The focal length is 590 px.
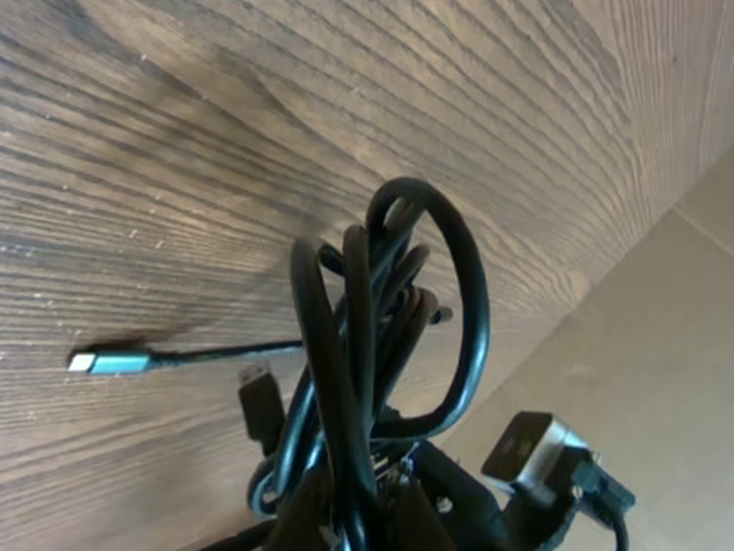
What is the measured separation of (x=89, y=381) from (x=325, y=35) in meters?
0.16

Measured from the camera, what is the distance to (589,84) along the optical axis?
35.1 centimetres

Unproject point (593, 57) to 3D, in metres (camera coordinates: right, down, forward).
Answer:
(0.127, -0.122, 0.329)

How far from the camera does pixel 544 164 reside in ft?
1.29

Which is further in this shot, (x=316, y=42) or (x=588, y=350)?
(x=588, y=350)

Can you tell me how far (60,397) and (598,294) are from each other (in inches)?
33.87

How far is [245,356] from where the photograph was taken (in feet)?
0.99

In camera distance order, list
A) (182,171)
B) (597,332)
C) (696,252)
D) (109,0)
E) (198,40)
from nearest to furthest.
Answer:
(109,0) → (198,40) → (182,171) → (696,252) → (597,332)

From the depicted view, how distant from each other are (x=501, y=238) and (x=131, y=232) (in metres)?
0.31

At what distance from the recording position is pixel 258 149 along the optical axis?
0.669 ft

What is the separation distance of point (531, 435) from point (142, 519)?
241 mm

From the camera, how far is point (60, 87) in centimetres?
14.3

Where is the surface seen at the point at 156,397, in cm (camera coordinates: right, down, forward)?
(-9.7, 5.7, 27.2)

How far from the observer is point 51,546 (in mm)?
306

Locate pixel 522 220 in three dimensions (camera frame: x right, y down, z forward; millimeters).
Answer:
(118, -42, 446)

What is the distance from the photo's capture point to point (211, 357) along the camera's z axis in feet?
0.91

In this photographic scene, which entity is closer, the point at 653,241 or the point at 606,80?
the point at 606,80

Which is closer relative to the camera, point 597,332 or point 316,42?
point 316,42

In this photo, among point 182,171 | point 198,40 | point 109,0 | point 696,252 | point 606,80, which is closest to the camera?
point 109,0

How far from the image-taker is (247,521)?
0.51 m

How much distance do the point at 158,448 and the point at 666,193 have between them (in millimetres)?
693

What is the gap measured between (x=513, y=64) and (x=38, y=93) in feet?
0.68

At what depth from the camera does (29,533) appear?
0.28 m
